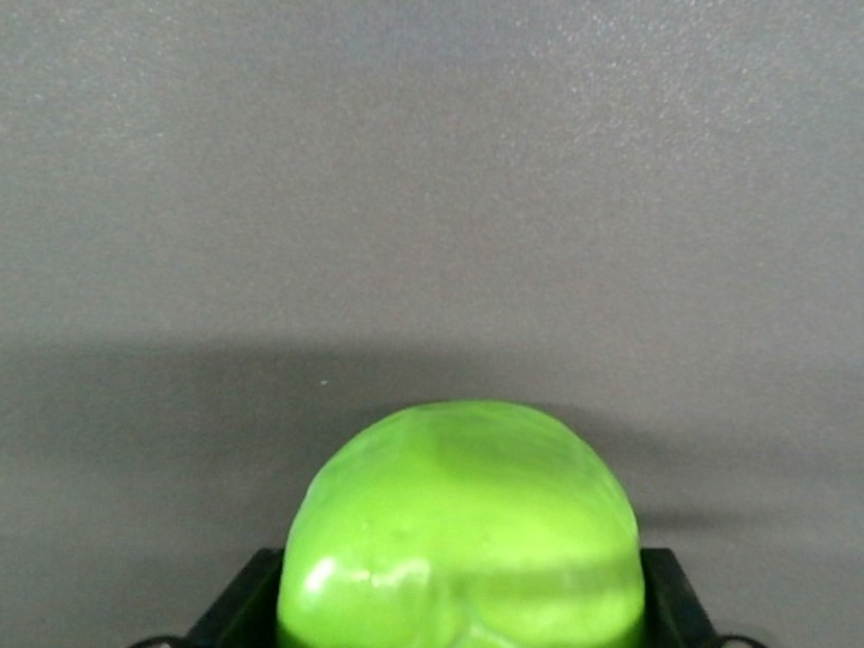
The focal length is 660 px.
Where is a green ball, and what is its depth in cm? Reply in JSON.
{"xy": [462, 594], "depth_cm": 11.4}
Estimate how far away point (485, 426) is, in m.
0.137
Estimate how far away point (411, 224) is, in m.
0.165
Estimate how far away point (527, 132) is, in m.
0.162
